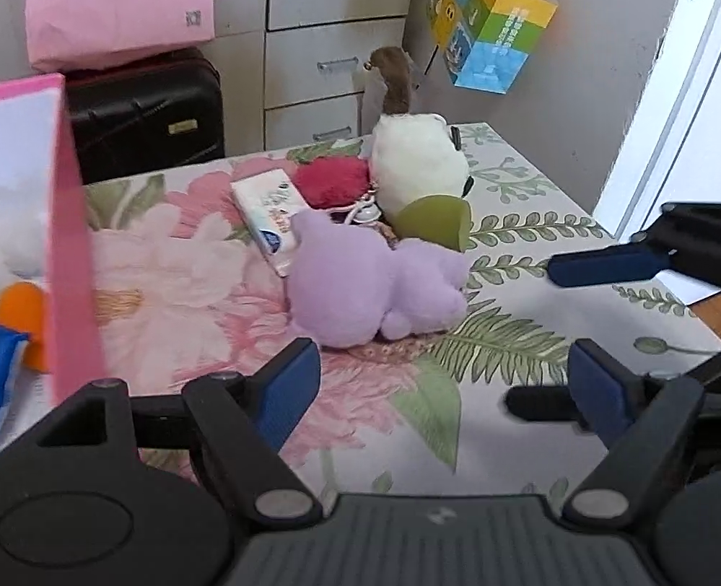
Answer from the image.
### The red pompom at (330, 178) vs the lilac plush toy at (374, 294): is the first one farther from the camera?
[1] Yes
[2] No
[1] Yes

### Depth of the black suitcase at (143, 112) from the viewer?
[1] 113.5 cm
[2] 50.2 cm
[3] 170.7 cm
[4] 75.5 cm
[4] 75.5 cm

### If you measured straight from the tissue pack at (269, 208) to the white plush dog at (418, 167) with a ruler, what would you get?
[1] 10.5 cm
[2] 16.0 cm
[1] 10.5 cm

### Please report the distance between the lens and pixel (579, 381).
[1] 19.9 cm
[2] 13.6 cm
[2] 13.6 cm

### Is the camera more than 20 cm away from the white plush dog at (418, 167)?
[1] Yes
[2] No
[1] Yes

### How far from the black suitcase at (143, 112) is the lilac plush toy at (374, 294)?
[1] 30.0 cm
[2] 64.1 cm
[2] 64.1 cm

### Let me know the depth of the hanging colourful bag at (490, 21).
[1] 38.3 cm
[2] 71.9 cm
[2] 71.9 cm

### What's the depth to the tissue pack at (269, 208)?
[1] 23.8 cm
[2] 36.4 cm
[2] 36.4 cm

